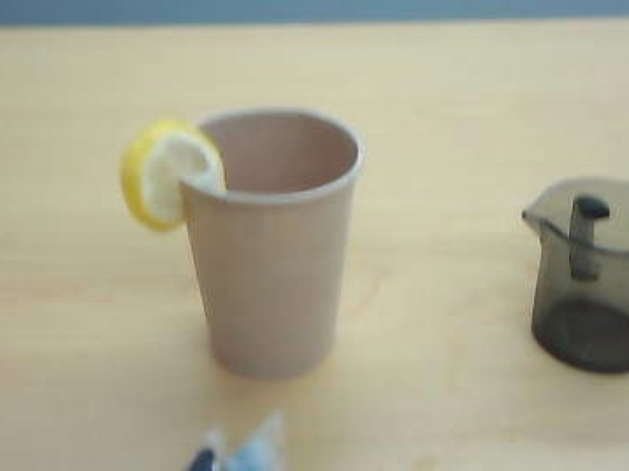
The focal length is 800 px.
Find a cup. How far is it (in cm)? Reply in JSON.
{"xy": [267, 236], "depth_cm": 27.8}
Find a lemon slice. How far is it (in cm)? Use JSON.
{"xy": [173, 152], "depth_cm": 28.4}
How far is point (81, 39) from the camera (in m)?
0.684
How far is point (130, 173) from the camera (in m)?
0.274
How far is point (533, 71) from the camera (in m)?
0.612
